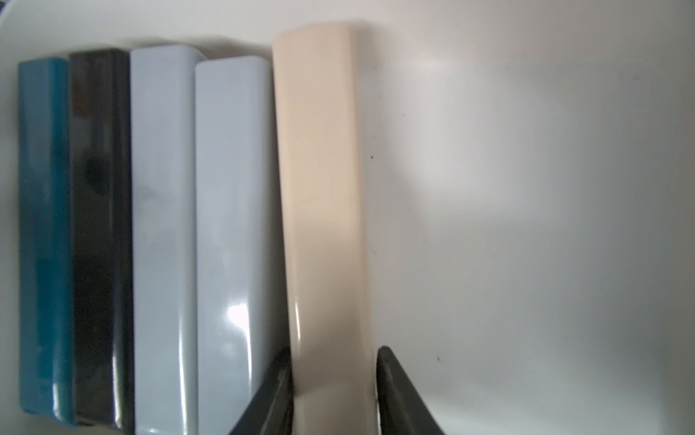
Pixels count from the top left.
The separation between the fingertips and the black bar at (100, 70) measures 5.3 inches.
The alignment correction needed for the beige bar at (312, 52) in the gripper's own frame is 0.4 inches to the left and 3.8 inches up.
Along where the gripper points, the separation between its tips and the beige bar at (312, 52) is 1.0 inches.
